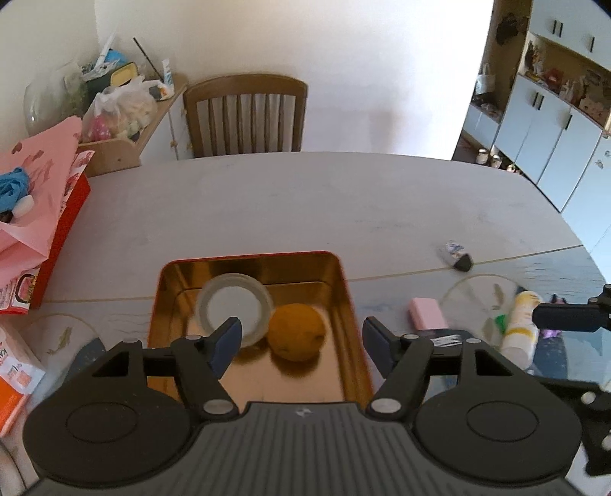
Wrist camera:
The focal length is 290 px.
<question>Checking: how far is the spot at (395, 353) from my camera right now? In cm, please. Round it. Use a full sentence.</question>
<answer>Along the camera's viewing axis, the spot at (395, 353) is 11 cm out.</answer>
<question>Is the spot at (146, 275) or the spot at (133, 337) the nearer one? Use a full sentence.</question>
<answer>Between the spot at (133, 337) and the spot at (146, 275), the nearer to the camera turns out to be the spot at (133, 337).</answer>
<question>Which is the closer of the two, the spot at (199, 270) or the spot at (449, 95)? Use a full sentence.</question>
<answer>Of the spot at (449, 95) and the spot at (199, 270), the one nearer the lens is the spot at (199, 270).</answer>
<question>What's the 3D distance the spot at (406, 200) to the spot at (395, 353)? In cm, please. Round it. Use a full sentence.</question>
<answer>Going straight from the spot at (406, 200) to the spot at (395, 353) covers 40 cm.</answer>
